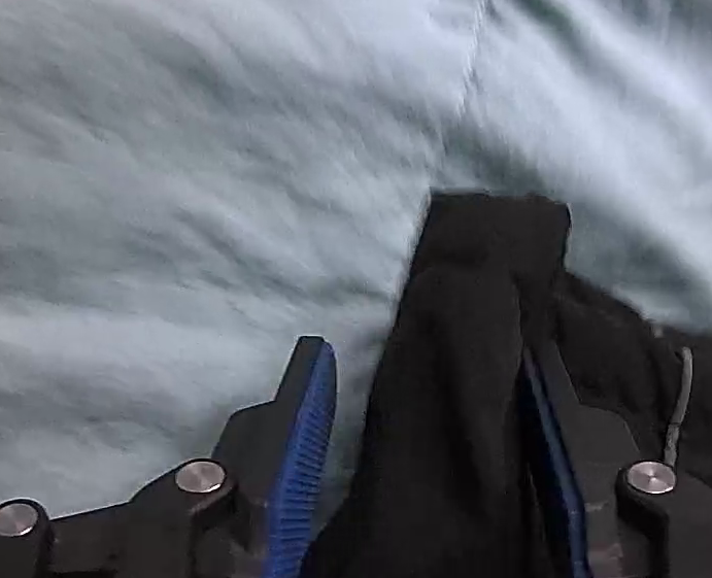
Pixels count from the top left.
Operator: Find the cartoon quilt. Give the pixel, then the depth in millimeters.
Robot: I can't answer that: there isn't a cartoon quilt in the photo.
Operator: Find the light teal quilt. Give the pixel, then the depth in millimeters.
Robot: (81, 0), 119 mm
Operator: the depth at the black garment at pixel (472, 413) in millimeters? A rough figure will do.
Robot: 117 mm
